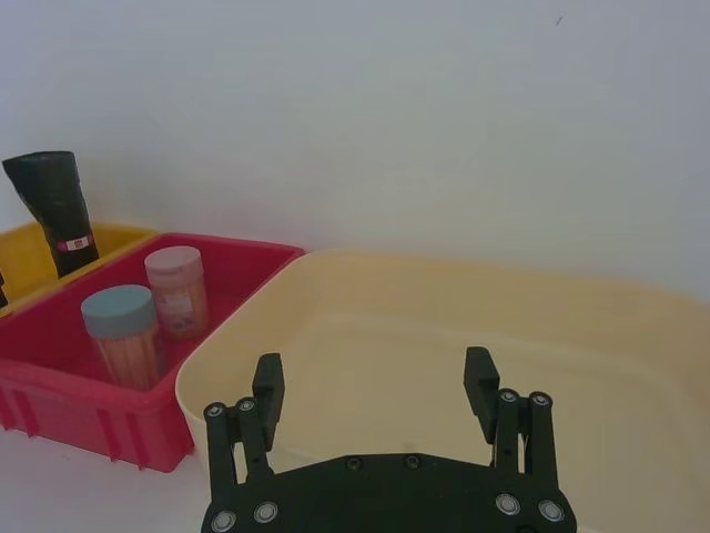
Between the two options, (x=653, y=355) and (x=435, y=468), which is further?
(x=653, y=355)

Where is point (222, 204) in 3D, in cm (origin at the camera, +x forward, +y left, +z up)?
(47.5, 14.5, 6.7)

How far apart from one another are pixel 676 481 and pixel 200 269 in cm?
40.2

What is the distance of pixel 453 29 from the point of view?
0.348 meters

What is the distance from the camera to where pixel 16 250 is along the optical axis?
1.675 ft

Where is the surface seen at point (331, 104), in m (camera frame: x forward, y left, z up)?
(0.400, 0.022, 0.148)

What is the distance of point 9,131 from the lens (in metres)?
0.520

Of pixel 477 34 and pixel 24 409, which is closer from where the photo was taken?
pixel 24 409

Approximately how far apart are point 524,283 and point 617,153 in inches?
5.10

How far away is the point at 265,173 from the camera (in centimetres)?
44.6

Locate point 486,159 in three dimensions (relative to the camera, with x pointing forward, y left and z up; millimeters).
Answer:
(381, -114, 94)

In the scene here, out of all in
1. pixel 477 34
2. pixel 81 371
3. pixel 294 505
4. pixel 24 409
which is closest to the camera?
pixel 294 505

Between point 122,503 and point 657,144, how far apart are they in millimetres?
461

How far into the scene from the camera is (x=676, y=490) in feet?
0.905

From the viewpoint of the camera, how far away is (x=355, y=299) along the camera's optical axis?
1.462ft

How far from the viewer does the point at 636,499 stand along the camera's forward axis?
0.271 metres

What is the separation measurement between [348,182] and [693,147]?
0.930 ft

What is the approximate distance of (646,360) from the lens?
1.226 feet

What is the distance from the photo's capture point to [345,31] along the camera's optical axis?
372mm

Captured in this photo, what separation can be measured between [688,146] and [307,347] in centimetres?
35.6

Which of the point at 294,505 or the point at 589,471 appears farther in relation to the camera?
the point at 589,471

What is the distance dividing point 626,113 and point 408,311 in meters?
0.248

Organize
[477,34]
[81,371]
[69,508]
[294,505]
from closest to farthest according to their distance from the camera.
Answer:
1. [294,505]
2. [69,508]
3. [477,34]
4. [81,371]
